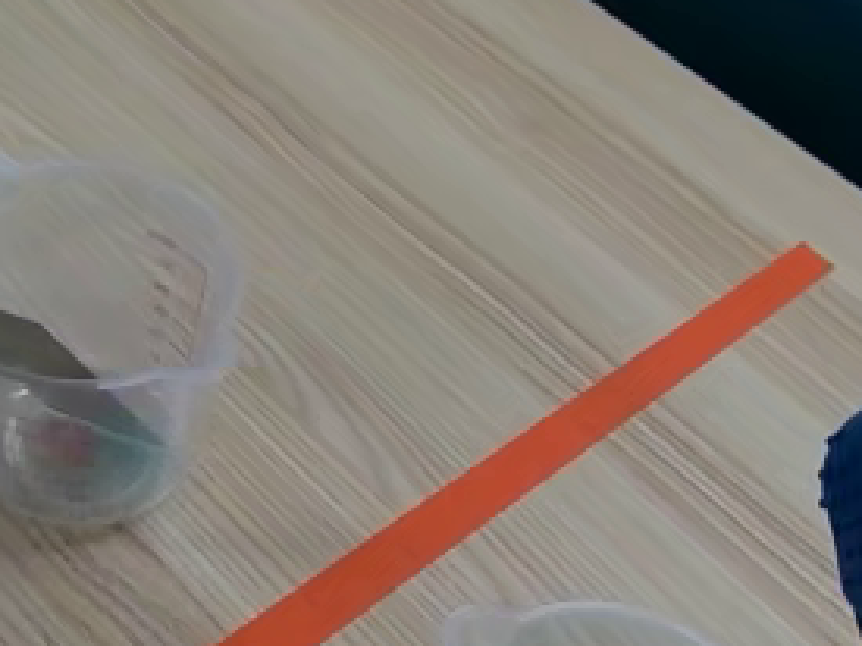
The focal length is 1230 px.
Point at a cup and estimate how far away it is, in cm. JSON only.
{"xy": [117, 258], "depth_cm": 40.5}
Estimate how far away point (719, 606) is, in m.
0.426
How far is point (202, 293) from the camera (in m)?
0.387
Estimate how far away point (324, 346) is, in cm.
46.7
